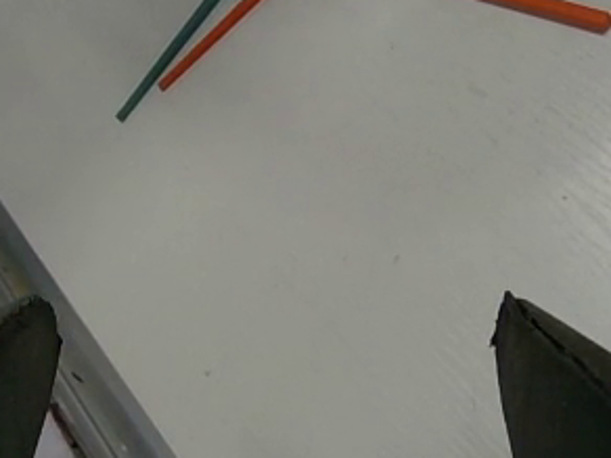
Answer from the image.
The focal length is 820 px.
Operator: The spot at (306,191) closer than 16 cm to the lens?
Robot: No
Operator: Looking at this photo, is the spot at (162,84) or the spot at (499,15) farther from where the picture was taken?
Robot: The spot at (162,84)
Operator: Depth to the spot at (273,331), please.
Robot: 36.3 cm
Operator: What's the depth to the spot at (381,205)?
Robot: 35.4 cm
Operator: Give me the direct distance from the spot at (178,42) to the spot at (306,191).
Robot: 11.9 cm
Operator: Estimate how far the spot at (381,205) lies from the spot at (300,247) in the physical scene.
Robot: 4.2 cm
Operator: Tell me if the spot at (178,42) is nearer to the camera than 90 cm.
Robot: Yes
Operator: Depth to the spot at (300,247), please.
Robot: 36.8 cm
